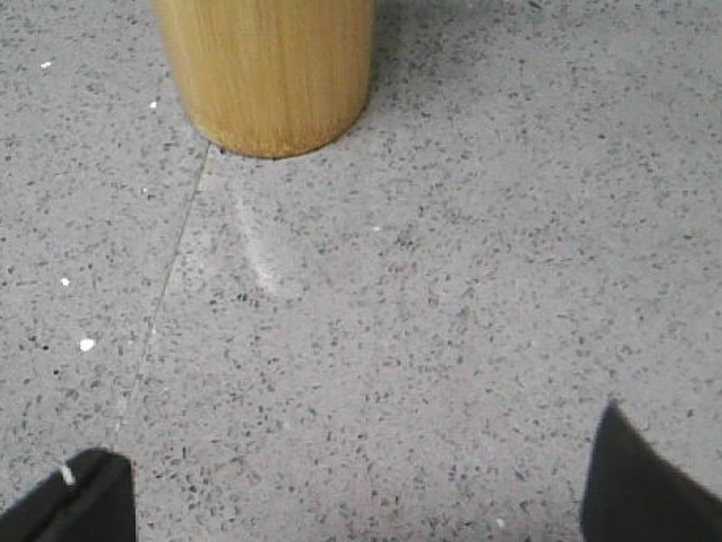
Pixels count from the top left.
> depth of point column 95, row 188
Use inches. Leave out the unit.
12.0
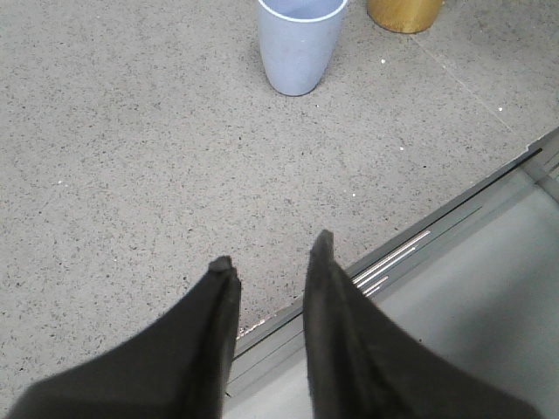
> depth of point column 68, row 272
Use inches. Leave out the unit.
13.6
